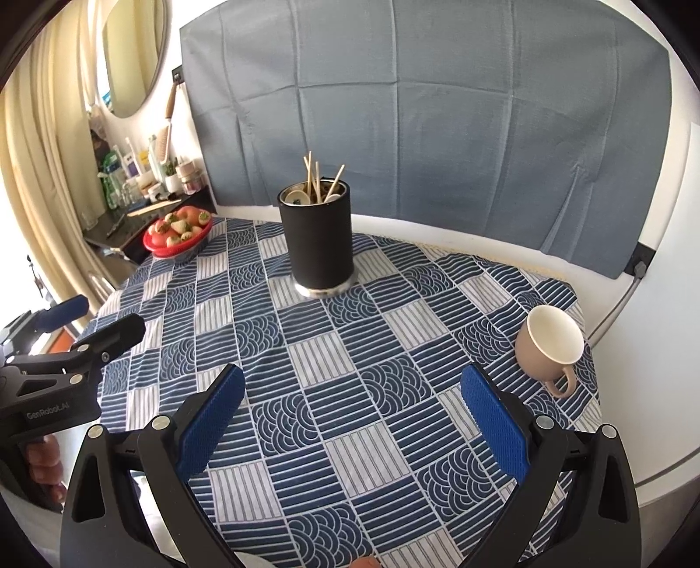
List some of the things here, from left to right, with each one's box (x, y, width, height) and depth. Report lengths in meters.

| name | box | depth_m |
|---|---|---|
| red bowl | [143, 219, 70, 40] | 0.477 |
| strawberry | [154, 219, 16, 16] | 0.476 |
| small potted plant | [164, 159, 18, 35] | 0.682 |
| strawberry | [171, 219, 20, 16] | 0.498 |
| black cylindrical container | [278, 181, 77, 117] | 0.373 |
| beige mug | [515, 305, 69, 93] | 0.304 |

